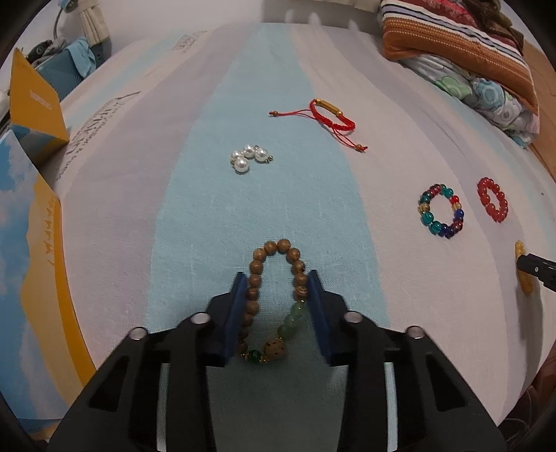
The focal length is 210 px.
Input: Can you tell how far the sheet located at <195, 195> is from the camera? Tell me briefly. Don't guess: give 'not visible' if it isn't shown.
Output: From where the picture was taken, the sheet located at <195, 195> is about 151 mm away.
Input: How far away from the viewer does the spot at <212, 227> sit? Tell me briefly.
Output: Relative to the camera, the spot at <212, 227> sits at a depth of 137 mm.
